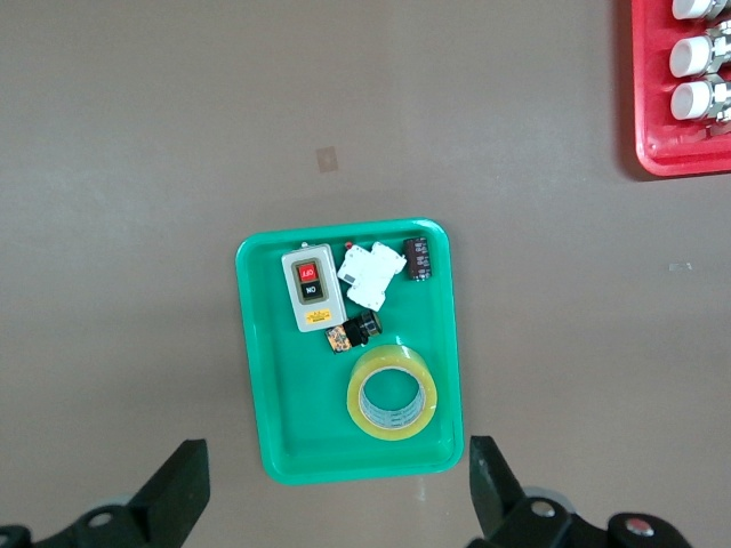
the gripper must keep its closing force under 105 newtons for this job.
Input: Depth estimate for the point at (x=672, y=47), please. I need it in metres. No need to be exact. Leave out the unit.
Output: 0.53
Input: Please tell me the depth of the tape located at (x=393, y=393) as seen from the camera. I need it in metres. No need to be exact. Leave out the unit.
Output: 0.59
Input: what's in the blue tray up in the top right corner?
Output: that tray is actually red, and it holds metal parts with white round ends.
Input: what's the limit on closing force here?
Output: 105 newtons
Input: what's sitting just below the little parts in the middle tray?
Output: a roll of yellowish tape is lying just below them.
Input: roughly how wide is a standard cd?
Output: about 12 cm across
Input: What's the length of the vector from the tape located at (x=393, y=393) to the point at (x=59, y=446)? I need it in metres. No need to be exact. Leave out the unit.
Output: 0.47
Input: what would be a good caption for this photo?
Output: a green tray holds a few electrical parts and a roll of clear yellow tape.
